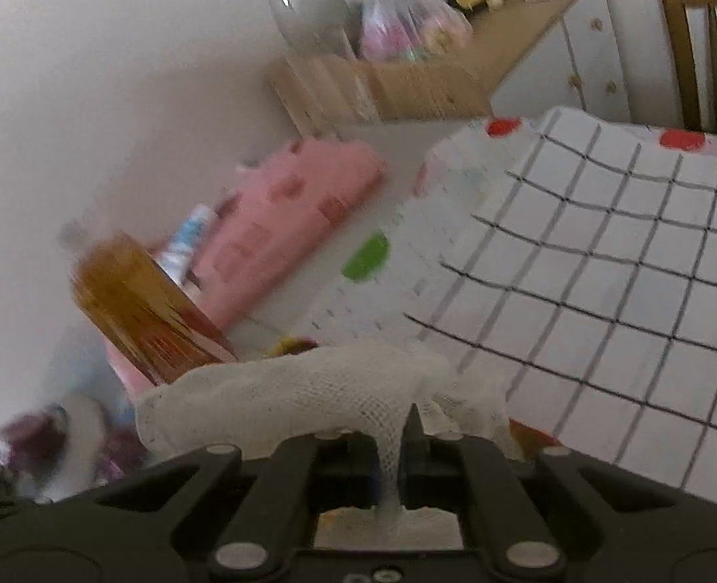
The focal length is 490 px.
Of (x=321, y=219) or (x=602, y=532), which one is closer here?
(x=602, y=532)

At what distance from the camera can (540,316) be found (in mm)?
307

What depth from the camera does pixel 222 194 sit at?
0.69 m

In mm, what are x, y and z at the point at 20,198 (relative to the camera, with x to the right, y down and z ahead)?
(-427, -117, 507)

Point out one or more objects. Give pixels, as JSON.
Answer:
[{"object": "white mesh cloth", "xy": [301, 390]}]

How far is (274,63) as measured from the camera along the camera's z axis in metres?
0.72

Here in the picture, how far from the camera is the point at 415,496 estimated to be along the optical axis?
0.302ft

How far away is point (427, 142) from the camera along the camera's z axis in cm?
52.8

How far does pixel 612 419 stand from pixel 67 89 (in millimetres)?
672

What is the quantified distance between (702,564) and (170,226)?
0.71 metres

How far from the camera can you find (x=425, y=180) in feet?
1.52

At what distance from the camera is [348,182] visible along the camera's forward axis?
49.2 cm

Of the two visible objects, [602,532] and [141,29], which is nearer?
[602,532]

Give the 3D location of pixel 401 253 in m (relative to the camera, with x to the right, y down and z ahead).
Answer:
(0.036, -0.033, 0.418)

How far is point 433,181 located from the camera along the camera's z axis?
0.46m

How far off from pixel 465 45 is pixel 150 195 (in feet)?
1.61

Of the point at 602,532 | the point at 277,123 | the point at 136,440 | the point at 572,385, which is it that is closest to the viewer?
the point at 602,532

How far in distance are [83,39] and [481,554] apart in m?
0.69
